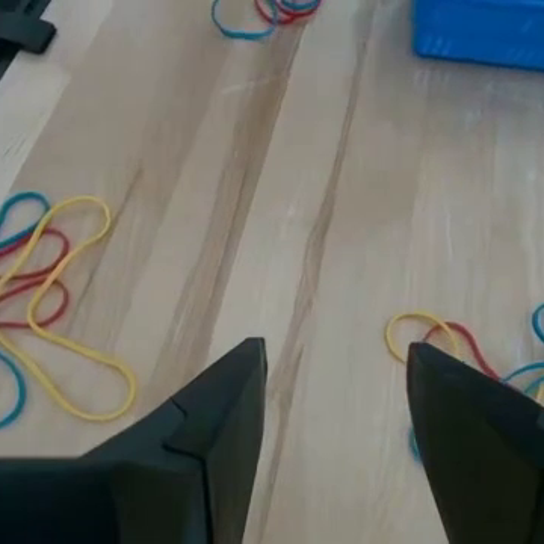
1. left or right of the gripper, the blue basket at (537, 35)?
right
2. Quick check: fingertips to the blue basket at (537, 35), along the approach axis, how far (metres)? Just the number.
0.247
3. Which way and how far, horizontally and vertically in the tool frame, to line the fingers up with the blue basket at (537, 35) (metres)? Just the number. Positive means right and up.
(0.143, 0.089)
